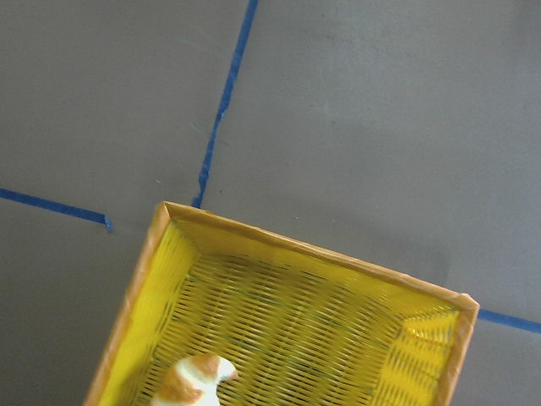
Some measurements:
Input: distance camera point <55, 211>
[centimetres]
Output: Approximately 41.1 centimetres
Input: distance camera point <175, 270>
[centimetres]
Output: Approximately 36.9 centimetres
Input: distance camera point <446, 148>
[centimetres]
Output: Approximately 40.4 centimetres
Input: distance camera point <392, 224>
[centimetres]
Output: Approximately 39.9 centimetres
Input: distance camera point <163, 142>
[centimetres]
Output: Approximately 41.3 centimetres
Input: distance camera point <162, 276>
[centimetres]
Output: Approximately 35.4 centimetres
